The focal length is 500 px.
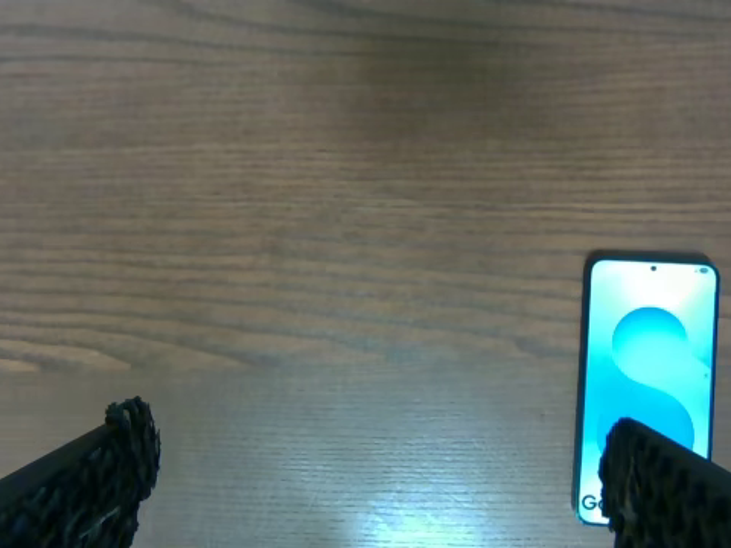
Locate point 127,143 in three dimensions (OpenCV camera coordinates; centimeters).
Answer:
(-15.5, -8.4, 32.3)

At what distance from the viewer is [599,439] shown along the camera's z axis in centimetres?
28.7

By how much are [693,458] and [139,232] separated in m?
0.320

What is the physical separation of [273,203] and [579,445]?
23.8 centimetres

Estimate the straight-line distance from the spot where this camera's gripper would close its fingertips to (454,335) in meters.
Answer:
0.215

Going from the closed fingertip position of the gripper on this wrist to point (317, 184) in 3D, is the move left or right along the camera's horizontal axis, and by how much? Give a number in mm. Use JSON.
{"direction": "left", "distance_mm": 31}

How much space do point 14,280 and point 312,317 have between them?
19.9cm

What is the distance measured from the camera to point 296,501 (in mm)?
309

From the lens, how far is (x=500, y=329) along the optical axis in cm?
30.1

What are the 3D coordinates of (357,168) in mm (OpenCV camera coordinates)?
(-5, -66, 311)

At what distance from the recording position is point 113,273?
1.055ft

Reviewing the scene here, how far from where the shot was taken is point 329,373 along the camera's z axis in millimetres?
309

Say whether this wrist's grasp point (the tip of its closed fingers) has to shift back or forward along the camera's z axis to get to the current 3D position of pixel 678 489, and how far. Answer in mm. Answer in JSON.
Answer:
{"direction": "back", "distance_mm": 20}

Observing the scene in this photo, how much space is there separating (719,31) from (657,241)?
0.135 meters

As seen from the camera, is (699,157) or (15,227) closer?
(699,157)

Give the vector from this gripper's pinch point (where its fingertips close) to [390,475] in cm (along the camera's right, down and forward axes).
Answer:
(1.4, 9.1, 20.9)

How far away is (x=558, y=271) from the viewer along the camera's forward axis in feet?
0.981

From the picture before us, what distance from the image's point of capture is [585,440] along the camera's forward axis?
0.945ft

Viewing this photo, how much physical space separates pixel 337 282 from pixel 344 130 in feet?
0.314

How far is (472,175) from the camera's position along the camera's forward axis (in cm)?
30.5

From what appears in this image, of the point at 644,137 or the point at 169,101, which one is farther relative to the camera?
the point at 169,101

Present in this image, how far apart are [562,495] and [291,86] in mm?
305

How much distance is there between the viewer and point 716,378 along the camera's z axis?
0.290m

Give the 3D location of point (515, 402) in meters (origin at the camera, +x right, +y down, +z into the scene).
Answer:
(0.092, 0.079, 0.299)
